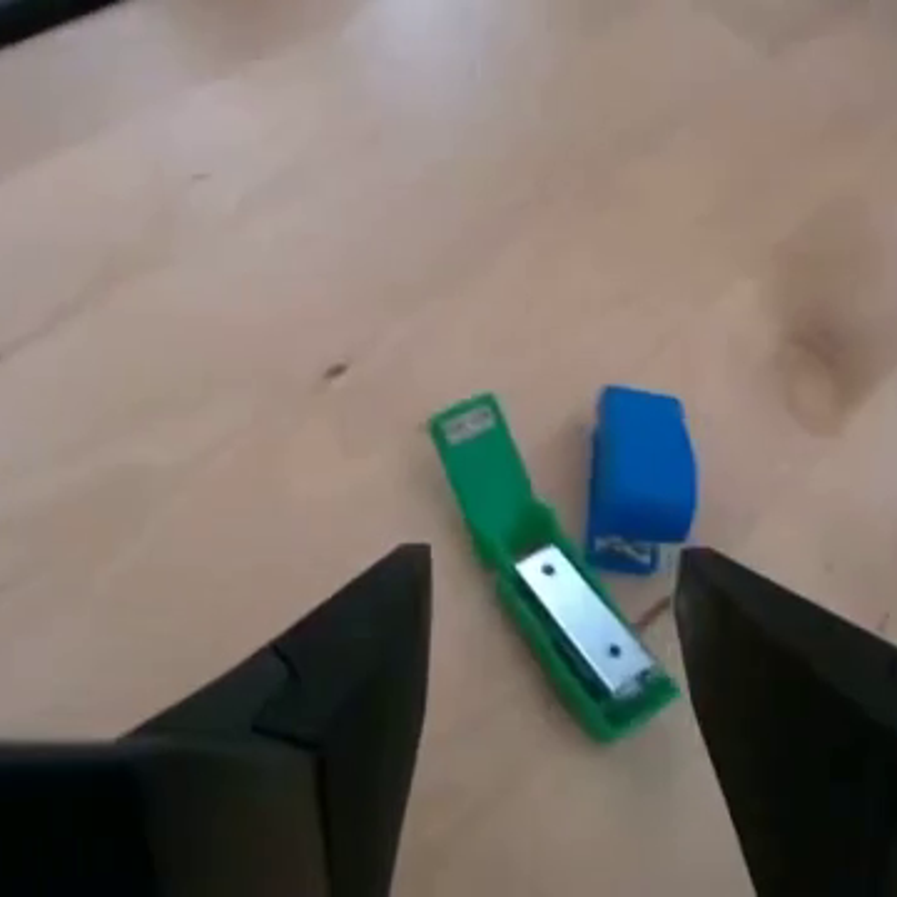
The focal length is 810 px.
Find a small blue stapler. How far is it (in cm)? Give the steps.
Pixel: (639, 474)
Endpoints: (641, 389), (641, 574)
Apparent span = 574 − 389 = 185 px
Actual span ≈ 3.9 cm
Depth = focal length × actual span / apparent span = 810 × 3.9 / 185 = 17.1 cm
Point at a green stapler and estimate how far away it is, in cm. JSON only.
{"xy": [546, 606], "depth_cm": 15.5}
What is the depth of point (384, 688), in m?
0.077
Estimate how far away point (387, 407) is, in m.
0.184
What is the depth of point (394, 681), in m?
0.082
